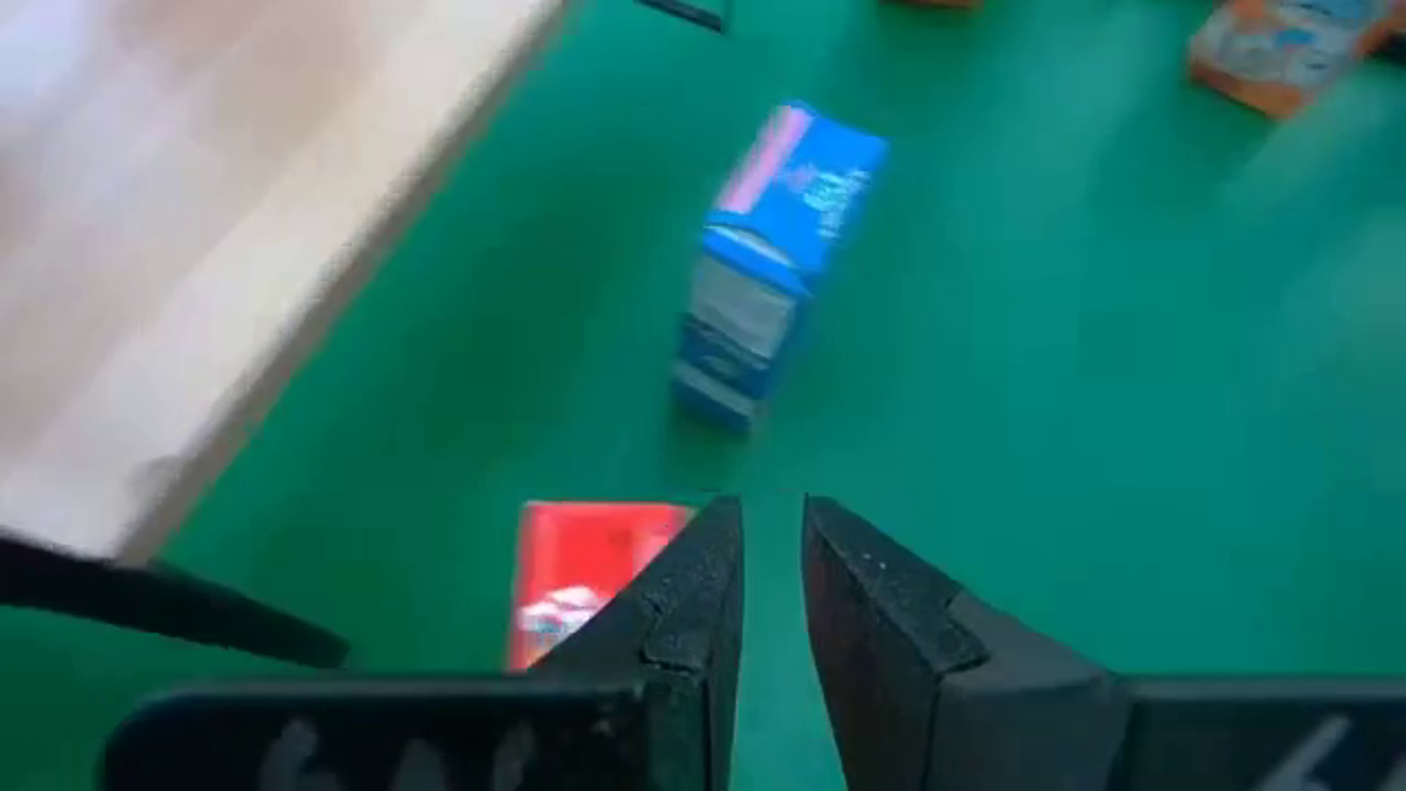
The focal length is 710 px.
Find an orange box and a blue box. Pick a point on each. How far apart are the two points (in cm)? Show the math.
Orange box: pixel (1277, 47), depth ≈ 43.6 cm
Blue box: pixel (787, 201), depth ≈ 22.3 cm
Difference across the image ≈ 36.2 cm
Depth difference = 43.6 - 22.3 = 21.3 cm
Total distance = sqrt(difference across the image^2 + depth difference^2) = sqrt(36.2^2 + 21.3^2) = 42.0 cm
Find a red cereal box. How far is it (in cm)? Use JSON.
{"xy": [587, 541], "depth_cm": 17.2}
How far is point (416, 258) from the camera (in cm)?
34.2
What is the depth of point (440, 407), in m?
0.311
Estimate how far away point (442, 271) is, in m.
0.341
